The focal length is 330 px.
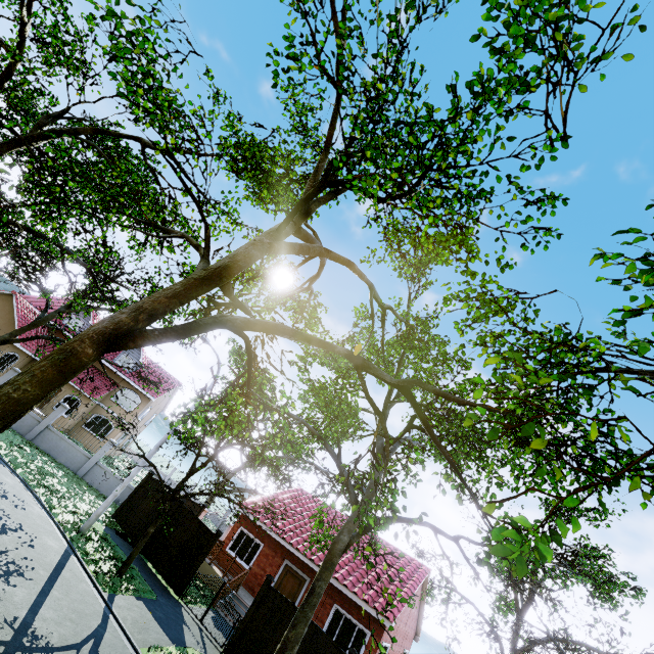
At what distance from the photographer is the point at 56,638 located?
286 inches

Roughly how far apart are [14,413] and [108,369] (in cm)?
3195

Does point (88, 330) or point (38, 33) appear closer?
point (88, 330)

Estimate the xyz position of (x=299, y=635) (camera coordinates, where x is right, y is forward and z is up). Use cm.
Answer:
(-76, 923, -870)

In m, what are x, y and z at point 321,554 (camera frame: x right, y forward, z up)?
(-0.30, 17.61, -12.24)

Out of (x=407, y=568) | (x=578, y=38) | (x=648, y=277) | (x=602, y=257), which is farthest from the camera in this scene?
(x=407, y=568)

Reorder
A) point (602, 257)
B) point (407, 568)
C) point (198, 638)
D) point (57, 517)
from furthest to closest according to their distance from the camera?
1. point (407, 568)
2. point (57, 517)
3. point (198, 638)
4. point (602, 257)

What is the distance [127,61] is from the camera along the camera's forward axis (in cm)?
585

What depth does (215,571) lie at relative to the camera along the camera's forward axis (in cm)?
1673

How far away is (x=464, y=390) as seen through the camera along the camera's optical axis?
26.1ft

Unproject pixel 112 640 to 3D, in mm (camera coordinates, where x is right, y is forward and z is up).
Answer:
(-5570, 8508, -8149)

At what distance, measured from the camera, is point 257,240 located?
21.2 feet

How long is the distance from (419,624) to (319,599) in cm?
1729

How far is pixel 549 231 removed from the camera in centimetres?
628

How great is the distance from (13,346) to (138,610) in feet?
78.1

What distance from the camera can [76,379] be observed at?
2827cm

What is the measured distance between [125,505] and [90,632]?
9894 millimetres

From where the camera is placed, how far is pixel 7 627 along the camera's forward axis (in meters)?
6.62

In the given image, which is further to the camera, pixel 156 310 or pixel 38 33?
pixel 38 33

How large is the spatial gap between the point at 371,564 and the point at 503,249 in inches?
254

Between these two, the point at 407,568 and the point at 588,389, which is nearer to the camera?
the point at 588,389

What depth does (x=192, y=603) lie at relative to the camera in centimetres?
1372

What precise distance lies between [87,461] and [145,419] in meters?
16.3
